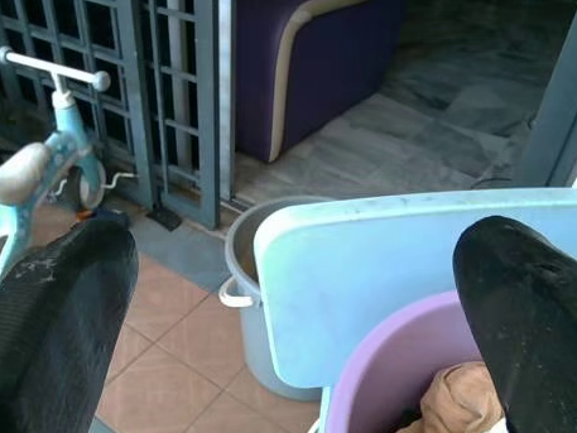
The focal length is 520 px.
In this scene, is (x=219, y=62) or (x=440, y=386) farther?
(x=219, y=62)

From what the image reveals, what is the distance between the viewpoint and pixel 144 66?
1.161 metres

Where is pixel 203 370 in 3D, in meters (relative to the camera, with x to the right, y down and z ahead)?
(-0.169, 0.309, 1.009)

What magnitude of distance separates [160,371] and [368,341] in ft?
2.407

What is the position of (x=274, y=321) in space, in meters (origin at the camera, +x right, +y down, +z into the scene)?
(-0.012, 0.089, 0.432)

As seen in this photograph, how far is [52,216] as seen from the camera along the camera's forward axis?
1.303 m

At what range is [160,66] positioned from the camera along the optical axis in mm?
1156

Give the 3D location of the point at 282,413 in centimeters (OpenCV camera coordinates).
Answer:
(-1.2, 37.2, 95.6)

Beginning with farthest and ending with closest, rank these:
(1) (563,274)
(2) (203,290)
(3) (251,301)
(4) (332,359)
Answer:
1. (2) (203,290)
2. (3) (251,301)
3. (4) (332,359)
4. (1) (563,274)

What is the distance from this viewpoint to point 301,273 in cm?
41.5

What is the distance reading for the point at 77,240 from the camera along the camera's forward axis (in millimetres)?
80

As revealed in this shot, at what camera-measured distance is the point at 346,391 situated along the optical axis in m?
0.331

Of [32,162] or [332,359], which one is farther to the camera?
[32,162]

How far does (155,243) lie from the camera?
1267mm

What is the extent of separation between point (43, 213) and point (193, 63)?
569 millimetres

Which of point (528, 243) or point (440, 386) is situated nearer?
point (528, 243)

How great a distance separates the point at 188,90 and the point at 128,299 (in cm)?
113.5

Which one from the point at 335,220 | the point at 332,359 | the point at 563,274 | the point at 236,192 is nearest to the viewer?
the point at 563,274

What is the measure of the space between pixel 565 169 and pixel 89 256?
0.870 meters

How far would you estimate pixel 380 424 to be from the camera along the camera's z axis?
40.6 centimetres

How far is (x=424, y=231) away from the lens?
1.380 ft

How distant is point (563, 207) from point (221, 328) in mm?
786

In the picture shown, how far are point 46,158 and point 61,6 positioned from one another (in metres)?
0.392
